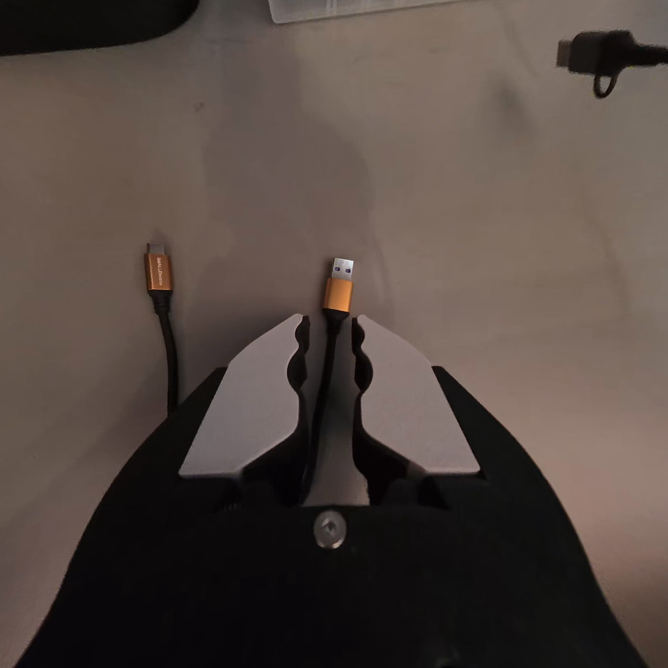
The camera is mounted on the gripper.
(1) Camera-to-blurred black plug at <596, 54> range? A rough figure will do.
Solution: 5 inches.
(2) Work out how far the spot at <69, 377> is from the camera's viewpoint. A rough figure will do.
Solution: 6 inches.
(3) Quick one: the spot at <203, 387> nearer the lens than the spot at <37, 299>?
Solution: Yes.
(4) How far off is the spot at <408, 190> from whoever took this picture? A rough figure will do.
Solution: 7 inches.
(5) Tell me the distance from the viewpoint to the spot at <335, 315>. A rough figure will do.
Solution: 6 inches.
